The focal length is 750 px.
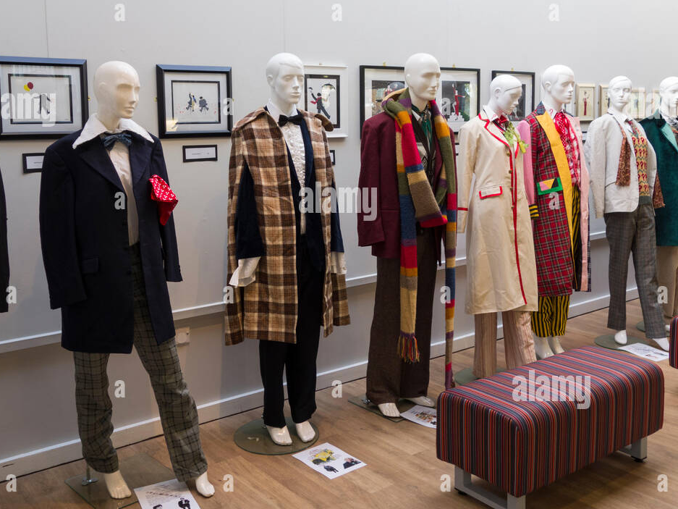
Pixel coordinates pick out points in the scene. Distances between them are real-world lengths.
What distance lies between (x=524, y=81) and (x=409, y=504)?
12.0ft

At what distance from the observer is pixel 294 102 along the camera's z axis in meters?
3.72

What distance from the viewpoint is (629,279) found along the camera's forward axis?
7.14 m

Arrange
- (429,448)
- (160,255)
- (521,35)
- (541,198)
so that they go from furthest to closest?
(521,35) > (541,198) > (429,448) > (160,255)

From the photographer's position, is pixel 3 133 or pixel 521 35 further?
pixel 521 35

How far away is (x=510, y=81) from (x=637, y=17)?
3178mm

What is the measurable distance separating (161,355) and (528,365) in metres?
1.72

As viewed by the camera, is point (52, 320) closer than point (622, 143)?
Yes

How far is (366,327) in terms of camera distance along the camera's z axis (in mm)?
5011

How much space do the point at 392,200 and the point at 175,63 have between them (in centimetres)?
136

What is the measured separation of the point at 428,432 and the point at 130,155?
2173 mm

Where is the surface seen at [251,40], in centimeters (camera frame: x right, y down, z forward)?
(-49, -121, 417)

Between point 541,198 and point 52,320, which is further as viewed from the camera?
point 541,198

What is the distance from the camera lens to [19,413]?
361 cm

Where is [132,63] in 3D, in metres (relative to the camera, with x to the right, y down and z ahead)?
(-1.05, -0.97, 3.75)

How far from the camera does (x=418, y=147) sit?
162 inches

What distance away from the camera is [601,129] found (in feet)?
17.0

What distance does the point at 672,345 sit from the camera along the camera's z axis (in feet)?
15.0

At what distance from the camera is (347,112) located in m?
4.70

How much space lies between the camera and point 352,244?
4.84 metres

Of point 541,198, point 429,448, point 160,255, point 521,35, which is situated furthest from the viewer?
point 521,35

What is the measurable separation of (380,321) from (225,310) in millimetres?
951

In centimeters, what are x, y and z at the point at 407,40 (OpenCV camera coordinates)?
(46, -144, 498)
